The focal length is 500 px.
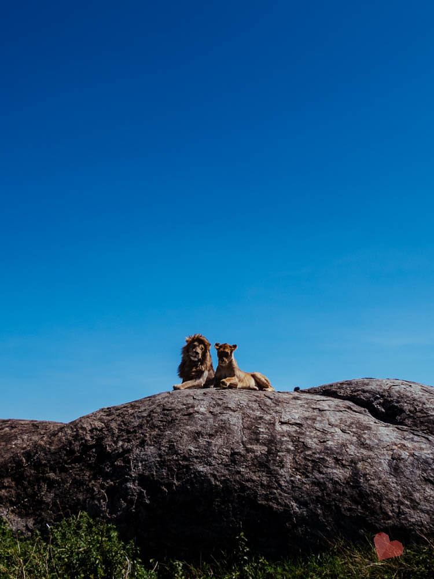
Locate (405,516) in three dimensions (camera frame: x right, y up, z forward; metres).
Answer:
(3.55, -4.25, 9.30)

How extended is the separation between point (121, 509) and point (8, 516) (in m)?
2.48

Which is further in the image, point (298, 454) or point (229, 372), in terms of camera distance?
point (229, 372)

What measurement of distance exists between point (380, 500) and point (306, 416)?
88.2 inches

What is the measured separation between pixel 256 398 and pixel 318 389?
8.52 feet

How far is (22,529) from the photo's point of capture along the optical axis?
9.98m

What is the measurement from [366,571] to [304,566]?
1.13 meters

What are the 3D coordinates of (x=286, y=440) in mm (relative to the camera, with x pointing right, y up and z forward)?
(1435, -3103, 10195)

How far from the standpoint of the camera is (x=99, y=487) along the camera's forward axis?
398 inches

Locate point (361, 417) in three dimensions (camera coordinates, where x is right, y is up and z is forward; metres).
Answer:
(3.29, -2.91, 11.25)

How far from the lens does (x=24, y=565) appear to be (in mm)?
8305

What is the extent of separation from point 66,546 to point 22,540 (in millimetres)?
1671

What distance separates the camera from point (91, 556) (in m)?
8.52

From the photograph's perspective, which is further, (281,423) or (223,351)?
(223,351)

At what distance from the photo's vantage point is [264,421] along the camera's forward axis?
10.6 m

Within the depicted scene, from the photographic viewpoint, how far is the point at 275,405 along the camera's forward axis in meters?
11.3

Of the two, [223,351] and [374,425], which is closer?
[374,425]

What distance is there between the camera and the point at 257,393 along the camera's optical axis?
1202 centimetres

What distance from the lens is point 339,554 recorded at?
8945 mm

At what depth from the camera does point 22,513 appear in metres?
10.2

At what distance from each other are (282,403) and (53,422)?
5.82 meters
